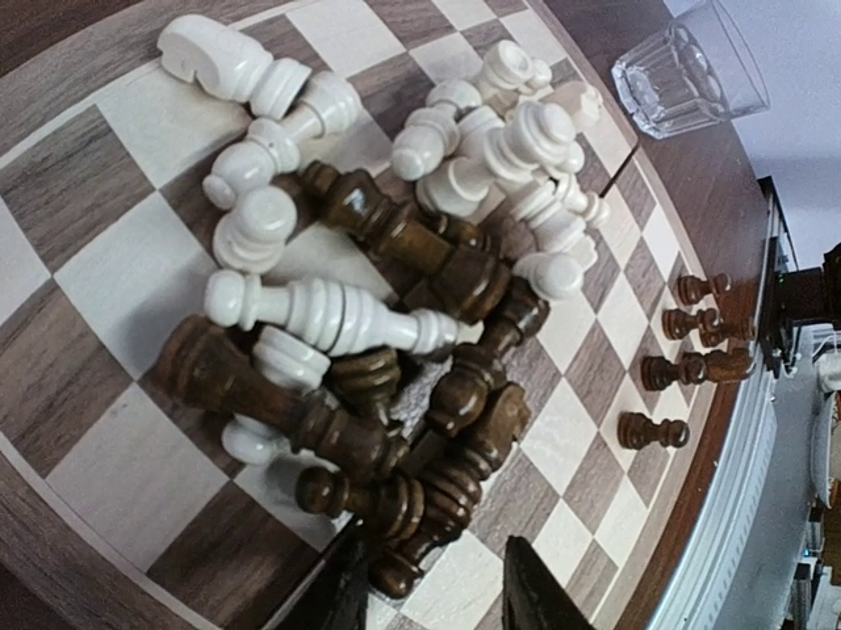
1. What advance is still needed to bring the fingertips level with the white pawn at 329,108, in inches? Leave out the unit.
1.7
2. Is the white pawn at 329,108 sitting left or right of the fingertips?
left
